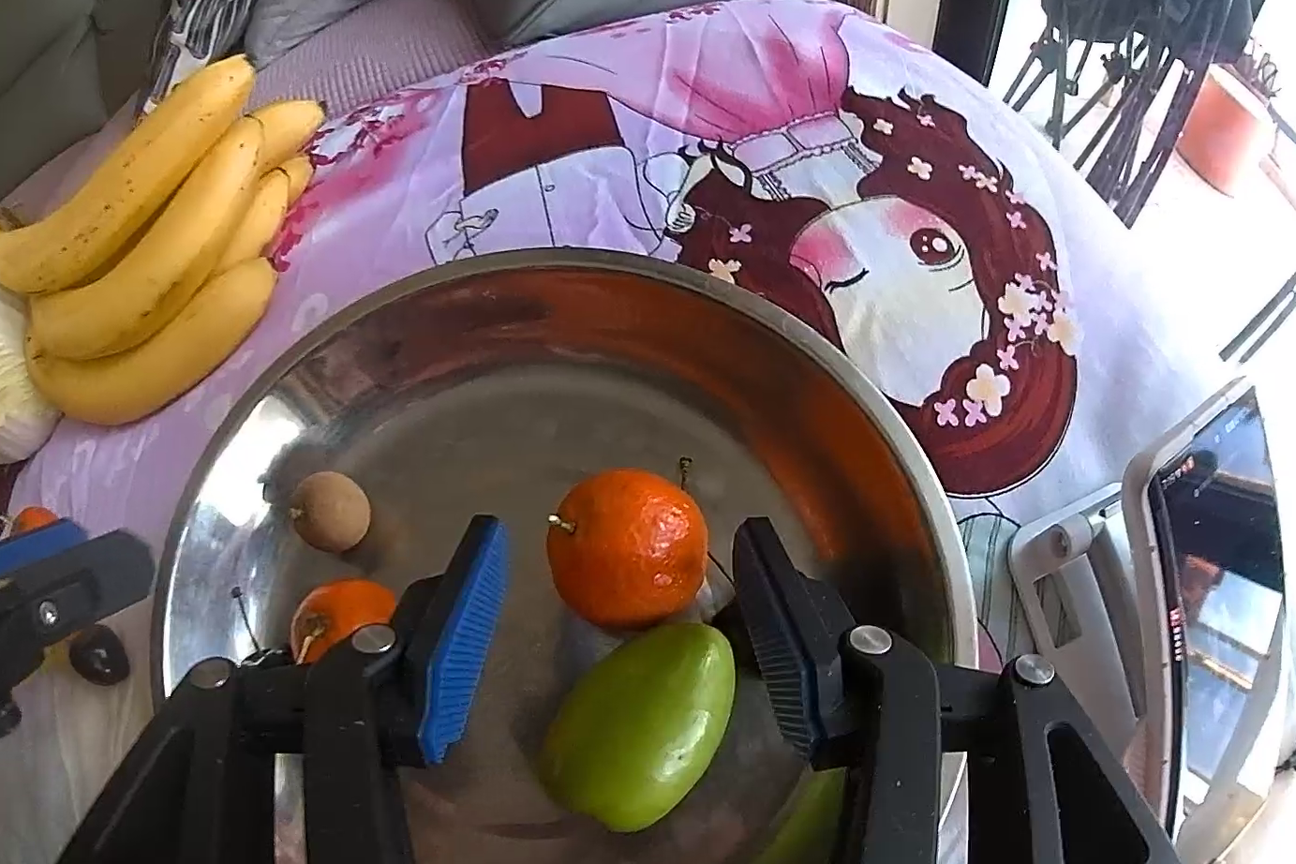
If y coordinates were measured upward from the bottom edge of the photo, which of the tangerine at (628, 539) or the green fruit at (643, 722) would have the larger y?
The tangerine.
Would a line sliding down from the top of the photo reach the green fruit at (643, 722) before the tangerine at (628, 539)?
No.
